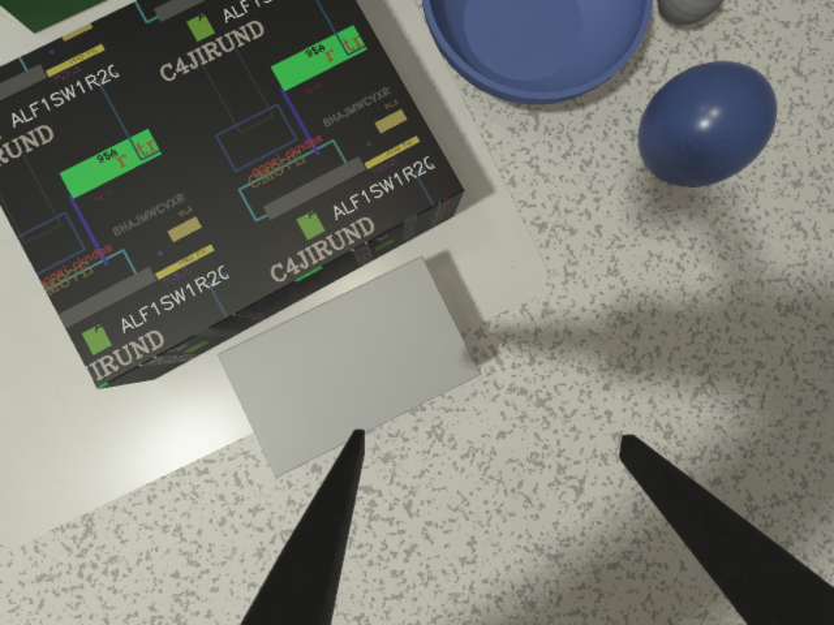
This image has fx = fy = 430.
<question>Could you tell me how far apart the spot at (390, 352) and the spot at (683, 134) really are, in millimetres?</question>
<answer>Roughly 195 mm</answer>
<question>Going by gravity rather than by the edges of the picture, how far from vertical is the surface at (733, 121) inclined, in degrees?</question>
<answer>Roughly 66°</answer>
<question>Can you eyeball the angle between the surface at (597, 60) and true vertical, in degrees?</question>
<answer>Roughly 50°</answer>
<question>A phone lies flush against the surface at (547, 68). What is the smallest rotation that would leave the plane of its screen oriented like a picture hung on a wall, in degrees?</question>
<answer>Roughly 88°</answer>
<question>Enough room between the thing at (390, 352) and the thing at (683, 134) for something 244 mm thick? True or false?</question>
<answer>False</answer>
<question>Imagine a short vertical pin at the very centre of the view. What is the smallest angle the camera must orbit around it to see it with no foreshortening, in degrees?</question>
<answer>Roughly 86°</answer>
